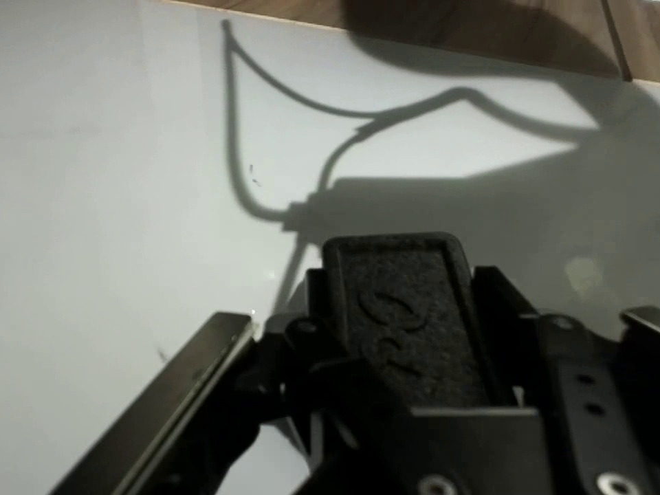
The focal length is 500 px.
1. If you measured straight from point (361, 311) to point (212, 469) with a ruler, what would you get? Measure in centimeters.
6.8 centimetres
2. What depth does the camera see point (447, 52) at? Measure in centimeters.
51.3 centimetres
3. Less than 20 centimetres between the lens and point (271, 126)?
no
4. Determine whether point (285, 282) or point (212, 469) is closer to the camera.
point (212, 469)
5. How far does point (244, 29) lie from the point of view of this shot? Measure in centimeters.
52.8 centimetres
